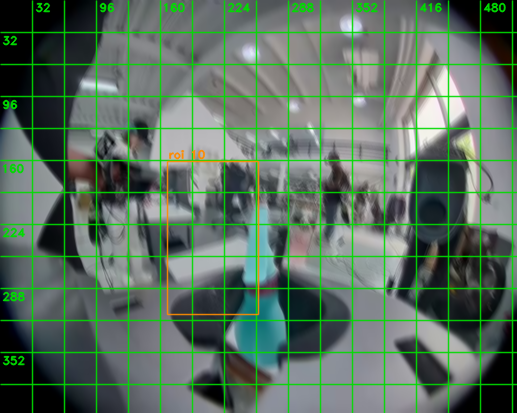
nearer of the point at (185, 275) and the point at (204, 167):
the point at (185, 275)
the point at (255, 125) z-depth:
8.3 metres
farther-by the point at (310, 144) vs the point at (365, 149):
1.8 metres
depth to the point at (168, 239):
1.2 metres
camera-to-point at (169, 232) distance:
1.4 metres
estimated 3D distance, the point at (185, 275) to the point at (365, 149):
7.8 metres
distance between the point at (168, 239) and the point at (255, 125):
9.6 metres
